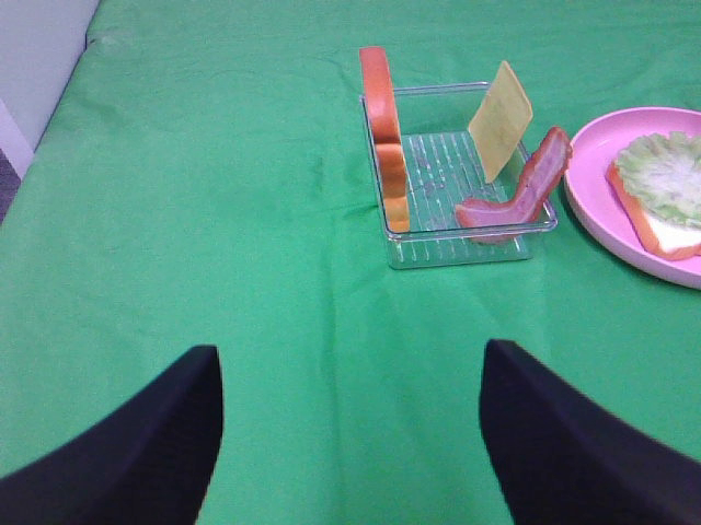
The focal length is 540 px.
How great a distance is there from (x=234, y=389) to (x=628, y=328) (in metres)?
0.29

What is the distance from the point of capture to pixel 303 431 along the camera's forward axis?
1.177ft

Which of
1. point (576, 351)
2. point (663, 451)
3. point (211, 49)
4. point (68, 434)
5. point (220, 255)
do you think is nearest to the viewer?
point (663, 451)

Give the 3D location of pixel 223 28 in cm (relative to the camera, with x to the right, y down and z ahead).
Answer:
(-16.0, -27.0, 70.1)

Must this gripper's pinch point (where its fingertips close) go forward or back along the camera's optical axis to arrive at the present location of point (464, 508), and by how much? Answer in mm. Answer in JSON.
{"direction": "forward", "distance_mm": 207}

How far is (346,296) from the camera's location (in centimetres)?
42.8

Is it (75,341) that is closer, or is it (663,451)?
(663,451)

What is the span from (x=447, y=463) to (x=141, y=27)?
63.8cm

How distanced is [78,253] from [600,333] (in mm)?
423

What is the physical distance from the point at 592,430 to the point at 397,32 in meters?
0.68

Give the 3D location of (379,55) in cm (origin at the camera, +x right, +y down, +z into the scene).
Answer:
(2.4, -14.2, 42.0)

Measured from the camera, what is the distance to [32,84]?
1.791 feet

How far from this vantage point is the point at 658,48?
66.2 cm

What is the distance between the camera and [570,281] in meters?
0.44

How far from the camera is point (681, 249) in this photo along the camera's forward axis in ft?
1.41

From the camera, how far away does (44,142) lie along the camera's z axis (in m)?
0.55

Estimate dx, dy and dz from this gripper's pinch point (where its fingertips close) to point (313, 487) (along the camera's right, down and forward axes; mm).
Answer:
(-21, 122, 215)

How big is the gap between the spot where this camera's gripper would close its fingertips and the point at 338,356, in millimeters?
279

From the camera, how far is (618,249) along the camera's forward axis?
1.436ft

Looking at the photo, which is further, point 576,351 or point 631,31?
point 631,31

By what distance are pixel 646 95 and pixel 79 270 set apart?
1.957ft

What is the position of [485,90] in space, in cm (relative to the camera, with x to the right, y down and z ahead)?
(13.7, -14.8, 54.1)

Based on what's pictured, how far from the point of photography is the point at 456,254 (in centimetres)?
45.4

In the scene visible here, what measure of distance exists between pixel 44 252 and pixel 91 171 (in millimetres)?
101

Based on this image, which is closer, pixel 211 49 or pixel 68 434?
pixel 68 434

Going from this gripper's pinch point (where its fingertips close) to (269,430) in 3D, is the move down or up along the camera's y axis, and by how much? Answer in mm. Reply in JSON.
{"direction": "down", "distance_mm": 96}

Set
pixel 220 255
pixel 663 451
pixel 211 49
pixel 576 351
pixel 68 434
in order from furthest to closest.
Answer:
pixel 211 49, pixel 220 255, pixel 576 351, pixel 68 434, pixel 663 451
